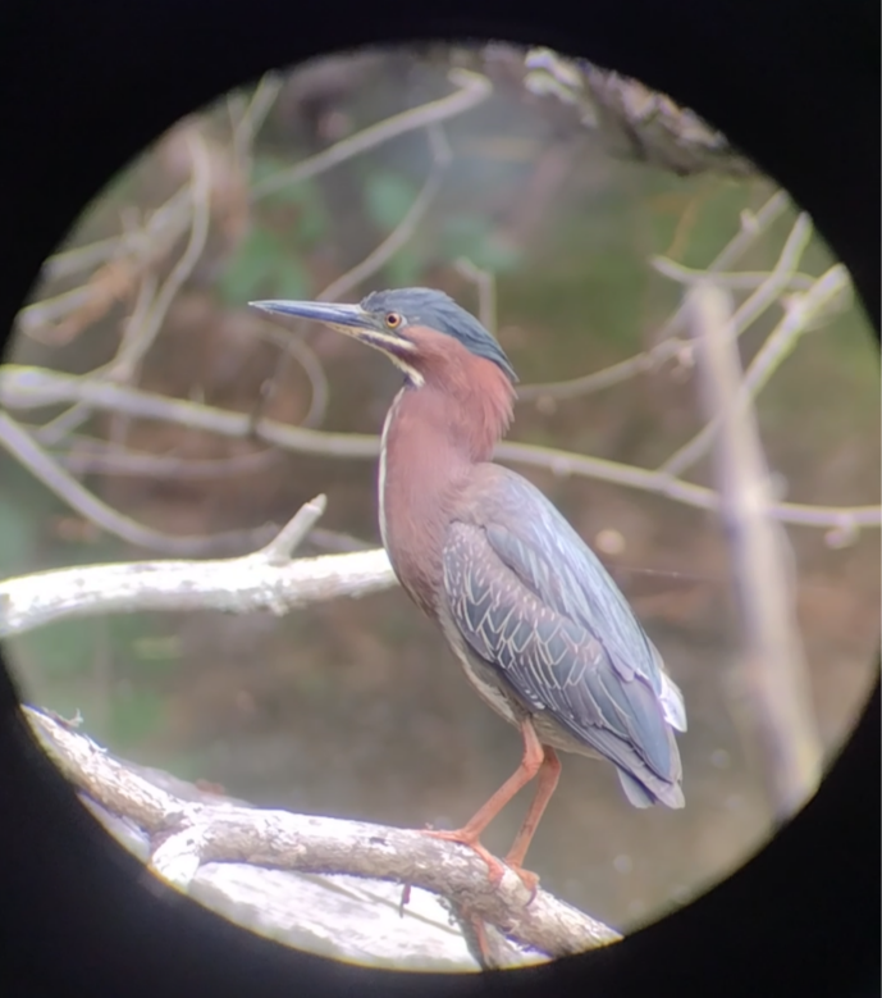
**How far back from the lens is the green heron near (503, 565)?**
0.609 meters.

